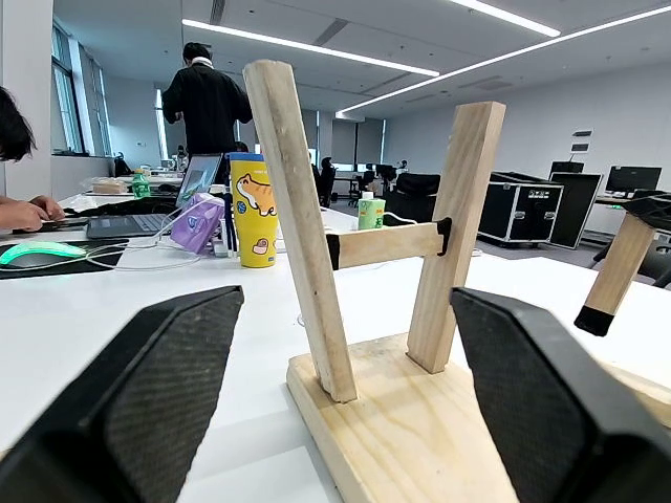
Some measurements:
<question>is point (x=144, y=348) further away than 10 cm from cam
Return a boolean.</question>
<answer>False</answer>
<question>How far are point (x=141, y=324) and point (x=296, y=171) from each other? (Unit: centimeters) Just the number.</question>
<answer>13.0</answer>
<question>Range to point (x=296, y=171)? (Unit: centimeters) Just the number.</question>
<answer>17.6</answer>
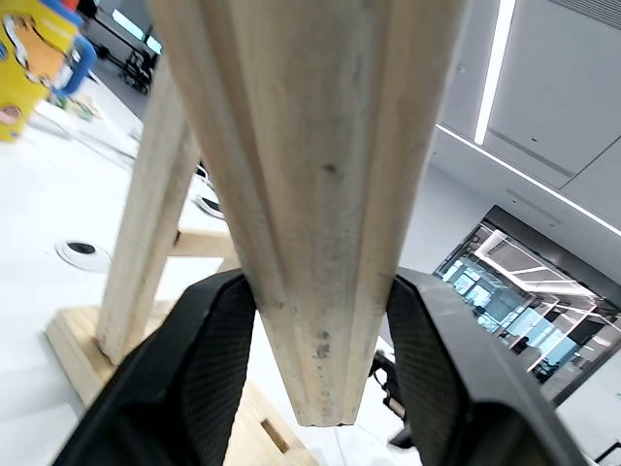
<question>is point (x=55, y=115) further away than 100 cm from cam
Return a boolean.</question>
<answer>False</answer>
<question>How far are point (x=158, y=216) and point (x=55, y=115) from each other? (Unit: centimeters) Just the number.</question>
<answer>59.9</answer>
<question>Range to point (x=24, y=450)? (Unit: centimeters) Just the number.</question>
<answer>17.1</answer>
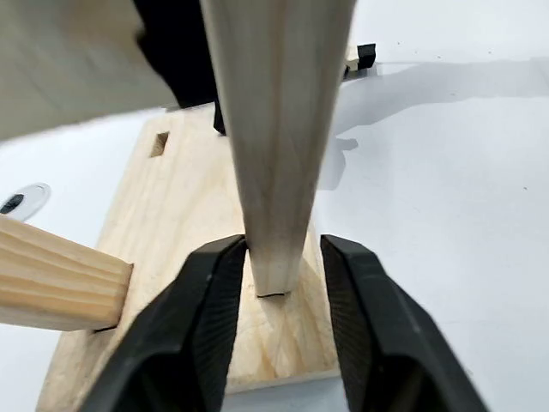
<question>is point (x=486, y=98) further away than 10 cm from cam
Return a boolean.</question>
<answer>True</answer>
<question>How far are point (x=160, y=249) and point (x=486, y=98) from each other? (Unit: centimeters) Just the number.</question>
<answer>27.4</answer>
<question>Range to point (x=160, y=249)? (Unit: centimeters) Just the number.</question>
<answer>16.0</answer>
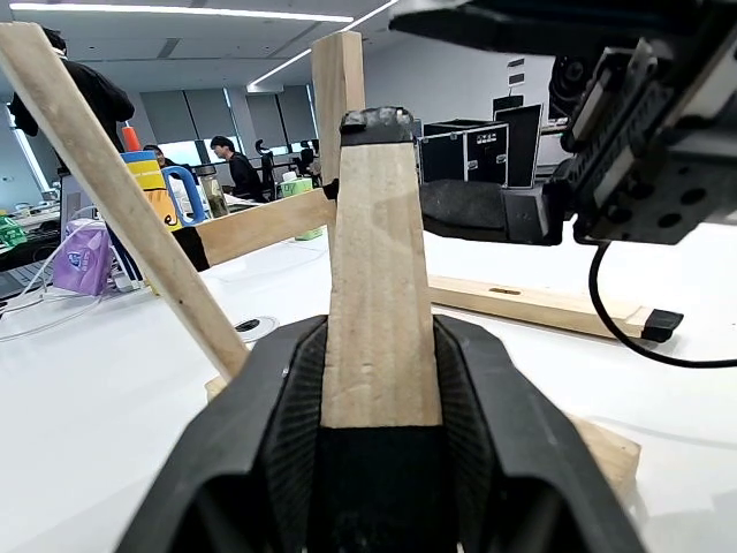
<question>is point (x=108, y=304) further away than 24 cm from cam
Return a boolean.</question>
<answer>True</answer>
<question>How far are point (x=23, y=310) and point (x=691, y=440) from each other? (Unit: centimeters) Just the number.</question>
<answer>87.9</answer>
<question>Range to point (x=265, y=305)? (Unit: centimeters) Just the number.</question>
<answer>44.6</answer>
